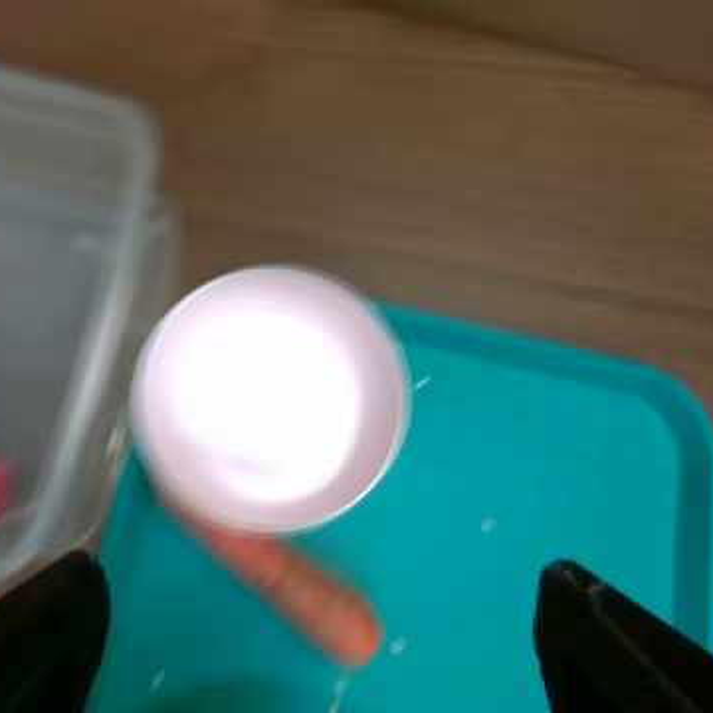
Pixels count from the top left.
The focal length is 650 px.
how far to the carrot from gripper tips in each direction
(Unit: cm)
0.5 to the left / 14.9 down / 13.9 forward
